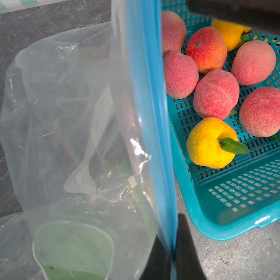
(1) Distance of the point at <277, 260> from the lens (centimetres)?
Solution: 22.0 cm from the camera.
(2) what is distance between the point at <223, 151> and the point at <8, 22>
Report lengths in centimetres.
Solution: About 45.3 cm.
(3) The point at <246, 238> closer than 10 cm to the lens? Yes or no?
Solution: No.
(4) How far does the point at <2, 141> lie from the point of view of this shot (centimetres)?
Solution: Depth: 30.8 cm.
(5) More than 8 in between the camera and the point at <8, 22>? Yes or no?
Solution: Yes.
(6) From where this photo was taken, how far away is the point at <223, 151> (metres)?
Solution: 0.204 m or so.
